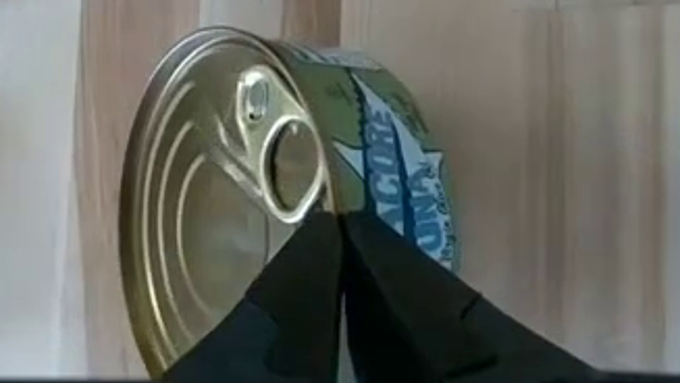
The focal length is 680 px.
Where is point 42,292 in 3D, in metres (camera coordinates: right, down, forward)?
(-0.096, 0.032, 0.213)

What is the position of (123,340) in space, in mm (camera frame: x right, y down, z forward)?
(-66, 45, 204)

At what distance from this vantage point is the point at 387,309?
0.076 meters

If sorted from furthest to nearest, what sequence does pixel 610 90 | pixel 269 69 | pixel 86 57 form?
pixel 86 57 → pixel 610 90 → pixel 269 69

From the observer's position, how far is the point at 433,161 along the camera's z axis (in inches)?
5.33

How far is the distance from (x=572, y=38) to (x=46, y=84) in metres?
0.159

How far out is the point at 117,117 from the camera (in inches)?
8.00

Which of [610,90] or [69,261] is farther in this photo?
[69,261]

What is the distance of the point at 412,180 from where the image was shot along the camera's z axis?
0.421ft

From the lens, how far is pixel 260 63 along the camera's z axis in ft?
0.402

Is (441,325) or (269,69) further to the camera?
(269,69)

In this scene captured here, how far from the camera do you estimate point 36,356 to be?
0.702ft

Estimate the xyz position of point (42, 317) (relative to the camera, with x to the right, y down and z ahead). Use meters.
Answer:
(-0.096, 0.040, 0.213)

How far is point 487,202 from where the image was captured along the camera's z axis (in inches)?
6.78

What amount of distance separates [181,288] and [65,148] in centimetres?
9.5

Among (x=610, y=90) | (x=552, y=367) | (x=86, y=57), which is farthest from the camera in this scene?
(x=86, y=57)

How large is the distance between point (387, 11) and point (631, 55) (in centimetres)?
6.0

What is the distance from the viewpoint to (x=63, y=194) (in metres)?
0.210

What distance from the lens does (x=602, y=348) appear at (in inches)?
6.52

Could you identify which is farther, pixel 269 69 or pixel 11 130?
pixel 11 130

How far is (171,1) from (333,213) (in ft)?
0.389

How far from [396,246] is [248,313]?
0.093ft

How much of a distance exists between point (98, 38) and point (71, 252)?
0.224ft
